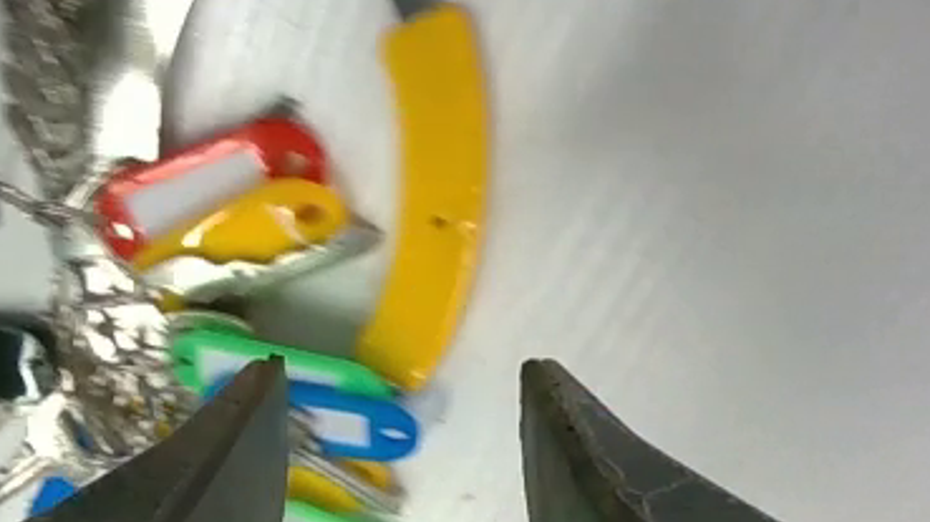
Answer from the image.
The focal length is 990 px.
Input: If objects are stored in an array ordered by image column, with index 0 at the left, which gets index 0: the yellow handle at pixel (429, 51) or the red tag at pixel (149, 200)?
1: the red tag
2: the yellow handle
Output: 1: the red tag
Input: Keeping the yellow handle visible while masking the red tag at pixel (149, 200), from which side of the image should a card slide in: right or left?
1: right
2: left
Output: 2: left
